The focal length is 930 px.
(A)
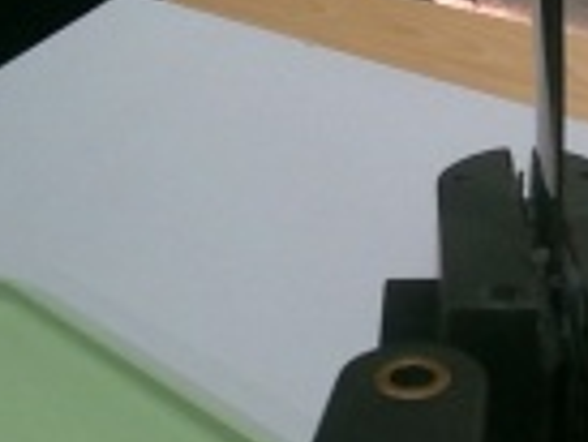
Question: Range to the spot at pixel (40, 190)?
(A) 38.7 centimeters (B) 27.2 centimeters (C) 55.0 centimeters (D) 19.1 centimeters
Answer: C

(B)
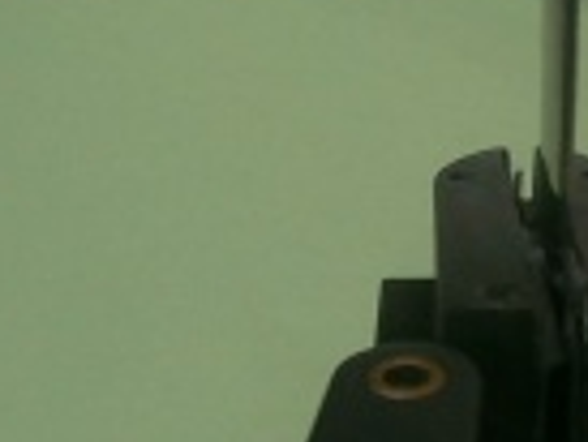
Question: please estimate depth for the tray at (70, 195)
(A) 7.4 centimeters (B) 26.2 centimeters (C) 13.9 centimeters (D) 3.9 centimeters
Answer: B

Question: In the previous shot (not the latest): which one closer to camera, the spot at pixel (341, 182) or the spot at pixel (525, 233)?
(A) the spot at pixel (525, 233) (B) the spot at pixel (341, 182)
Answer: A

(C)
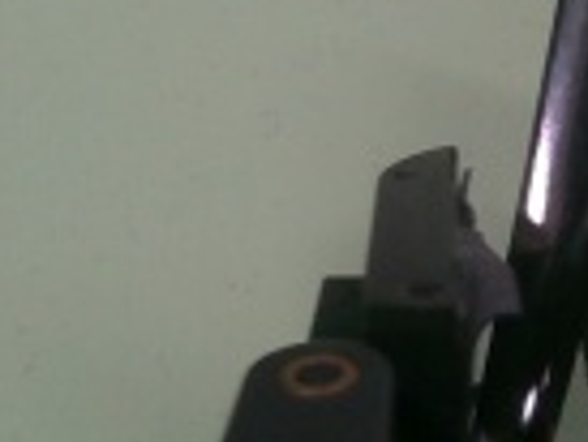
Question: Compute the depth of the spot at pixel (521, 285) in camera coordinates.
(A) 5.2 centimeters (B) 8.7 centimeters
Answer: B

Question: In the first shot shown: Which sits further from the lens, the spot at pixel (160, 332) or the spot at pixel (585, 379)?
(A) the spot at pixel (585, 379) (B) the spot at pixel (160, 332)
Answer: B

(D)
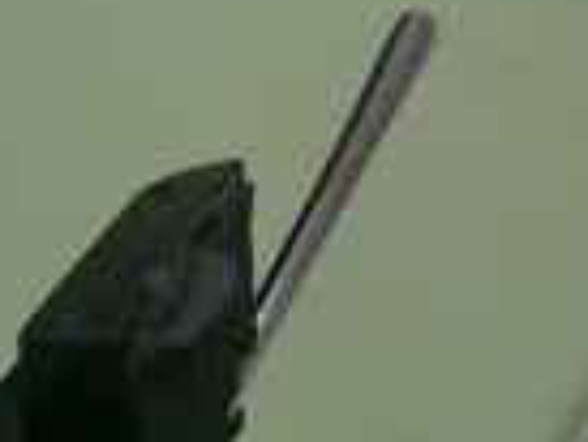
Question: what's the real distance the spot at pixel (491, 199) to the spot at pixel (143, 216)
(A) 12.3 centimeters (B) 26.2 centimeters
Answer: A

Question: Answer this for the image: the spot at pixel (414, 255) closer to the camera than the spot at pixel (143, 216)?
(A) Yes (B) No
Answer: B

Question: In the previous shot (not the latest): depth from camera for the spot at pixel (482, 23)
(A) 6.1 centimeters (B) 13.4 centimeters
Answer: B

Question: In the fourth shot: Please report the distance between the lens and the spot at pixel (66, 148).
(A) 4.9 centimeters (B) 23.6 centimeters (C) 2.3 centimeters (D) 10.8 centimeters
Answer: B

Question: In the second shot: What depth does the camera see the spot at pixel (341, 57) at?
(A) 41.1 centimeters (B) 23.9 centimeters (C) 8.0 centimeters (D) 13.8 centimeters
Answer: B

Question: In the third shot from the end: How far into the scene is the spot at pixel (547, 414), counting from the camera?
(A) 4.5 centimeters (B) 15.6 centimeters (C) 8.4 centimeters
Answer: C

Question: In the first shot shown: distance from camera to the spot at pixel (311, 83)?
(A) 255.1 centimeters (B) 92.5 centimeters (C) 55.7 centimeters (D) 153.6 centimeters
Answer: C

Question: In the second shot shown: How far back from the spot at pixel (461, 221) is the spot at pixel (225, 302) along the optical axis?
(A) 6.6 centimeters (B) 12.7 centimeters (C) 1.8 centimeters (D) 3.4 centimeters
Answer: B

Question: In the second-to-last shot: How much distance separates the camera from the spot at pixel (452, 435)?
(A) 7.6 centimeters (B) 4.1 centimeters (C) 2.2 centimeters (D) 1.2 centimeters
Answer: A

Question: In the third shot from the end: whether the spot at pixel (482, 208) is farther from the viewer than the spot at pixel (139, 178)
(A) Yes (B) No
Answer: B

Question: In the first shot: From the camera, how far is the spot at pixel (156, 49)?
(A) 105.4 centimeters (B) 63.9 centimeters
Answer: B

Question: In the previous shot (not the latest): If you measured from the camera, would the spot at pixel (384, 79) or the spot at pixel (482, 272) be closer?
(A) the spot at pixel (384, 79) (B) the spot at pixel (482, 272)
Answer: B

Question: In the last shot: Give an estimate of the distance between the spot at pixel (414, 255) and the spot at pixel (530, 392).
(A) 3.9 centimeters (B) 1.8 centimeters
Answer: A

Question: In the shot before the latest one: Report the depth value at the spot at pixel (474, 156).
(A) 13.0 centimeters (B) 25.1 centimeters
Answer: A

